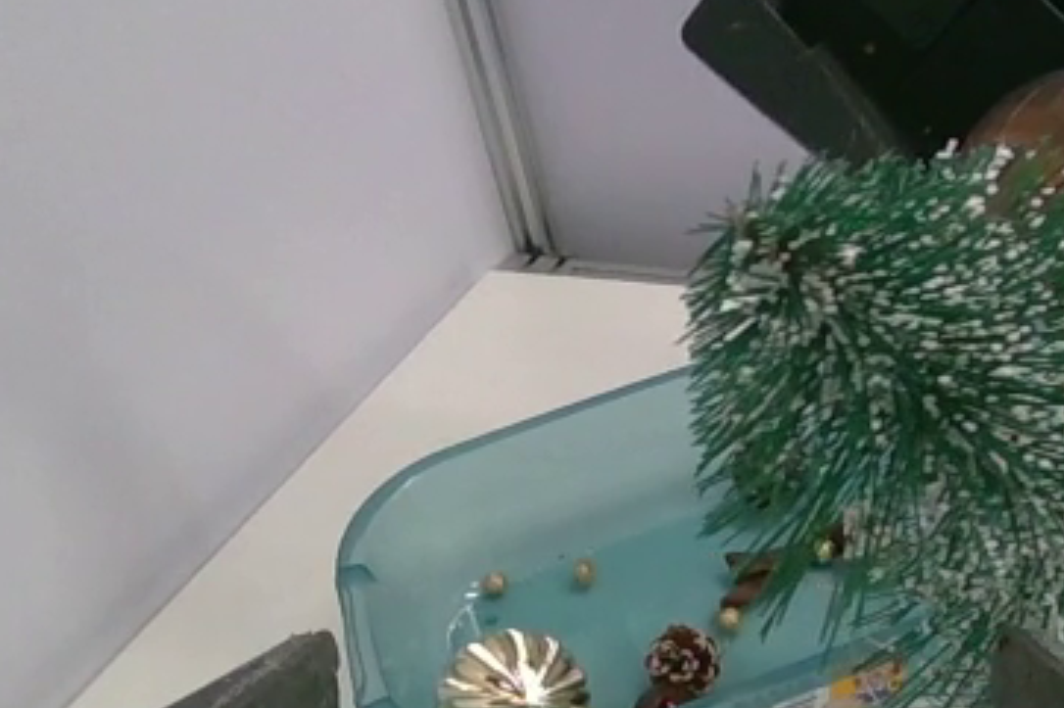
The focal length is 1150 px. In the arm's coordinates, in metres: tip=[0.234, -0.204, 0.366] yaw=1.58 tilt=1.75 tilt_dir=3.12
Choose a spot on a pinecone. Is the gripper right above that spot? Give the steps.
Pinecone: at (683, 659)
Where the gripper would land: below the image
Error right in the image ≈ -0.053 m
Error up in the image ≈ 0.304 m
Image right, in the arm's axes = (cos(yaw), sin(yaw)) = (cos(1.58), sin(1.58)) = (-0.009, 1.000)
Image up, in the arm's axes = (-sin(yaw), cos(yaw)) = (-1.000, -0.009)
Move = error right * image right + error up * image up = -0.053 * (-0.009, 1.000) + 0.304 * (-1.000, -0.009) = (-0.304, -0.056) m
Target = tip + move = (0.234, -0.204) + (-0.304, -0.056) = (-0.070, -0.260) m
Length of the move = sqrt((-0.304)^2 + (-0.056)^2) = 0.309 m
Lined up (within 0.02 m)? 0.309 >= 0.02, so no
